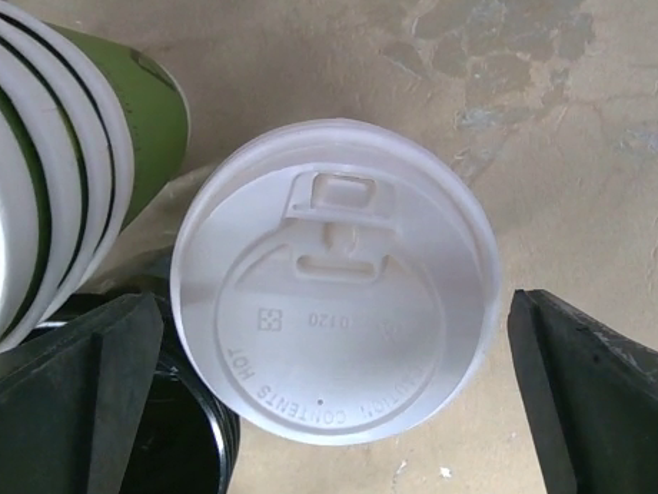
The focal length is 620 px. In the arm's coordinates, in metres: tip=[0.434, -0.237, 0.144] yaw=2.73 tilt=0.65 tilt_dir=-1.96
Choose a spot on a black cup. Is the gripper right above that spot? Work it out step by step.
Black cup: pixel (168, 460)
Going straight down, the gripper lands at: (336, 304)
Offset right in the image: about -0.050 m
Offset up in the image: about -0.055 m
Image right, in the arm's axes = (cos(yaw), sin(yaw)) = (cos(2.73), sin(2.73)) = (-0.916, 0.400)
Image up, in the arm's axes = (-sin(yaw), cos(yaw)) = (-0.400, -0.916)
Move = offset right * image right + offset up * image up = -0.050 * (-0.916, 0.400) + (-0.055) * (-0.400, -0.916) = (0.068, 0.030) m
New position = tip + move = (0.434, -0.237) + (0.068, 0.030) = (0.502, -0.207) m
Distance to move = sqrt(0.068^2 + 0.030^2) = 0.074 m
Lined up (within 0.02 m)? 0.074 >= 0.02, so no
